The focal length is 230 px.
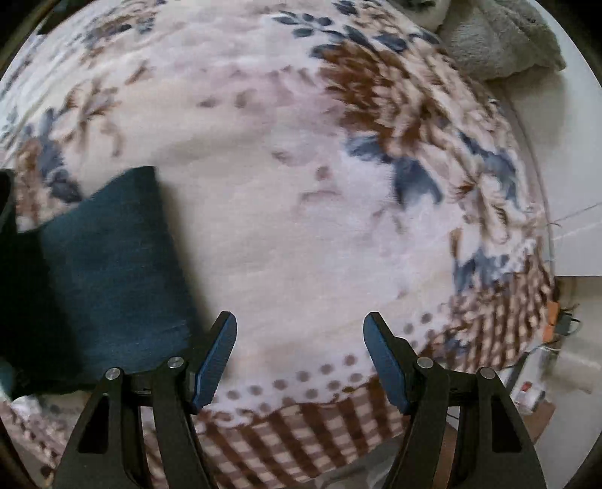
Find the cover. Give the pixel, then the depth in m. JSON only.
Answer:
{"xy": [301, 226], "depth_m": 0.172}

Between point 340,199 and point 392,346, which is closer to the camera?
point 392,346

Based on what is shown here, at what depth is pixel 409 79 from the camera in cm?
19.4

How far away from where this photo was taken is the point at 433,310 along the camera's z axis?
0.666 ft

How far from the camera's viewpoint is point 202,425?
15.0 cm

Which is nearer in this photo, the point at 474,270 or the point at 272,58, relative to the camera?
the point at 272,58

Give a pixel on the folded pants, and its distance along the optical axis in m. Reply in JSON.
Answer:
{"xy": [113, 271], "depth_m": 0.122}

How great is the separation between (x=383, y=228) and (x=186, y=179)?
0.537 feet

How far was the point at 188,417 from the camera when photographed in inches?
1.91

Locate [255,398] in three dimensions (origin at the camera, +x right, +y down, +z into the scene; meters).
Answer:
(-0.036, 0.118, 0.163)

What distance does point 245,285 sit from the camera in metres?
0.163

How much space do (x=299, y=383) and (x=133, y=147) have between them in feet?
0.789

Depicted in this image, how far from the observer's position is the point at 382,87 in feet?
0.611

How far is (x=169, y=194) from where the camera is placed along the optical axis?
14.9 centimetres

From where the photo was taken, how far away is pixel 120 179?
0.123 m

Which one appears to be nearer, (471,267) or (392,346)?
(392,346)

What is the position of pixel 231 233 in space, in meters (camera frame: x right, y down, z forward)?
(-0.048, -0.016, 0.161)

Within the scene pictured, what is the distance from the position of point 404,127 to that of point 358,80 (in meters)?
0.068

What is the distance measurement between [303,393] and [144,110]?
28.2 centimetres
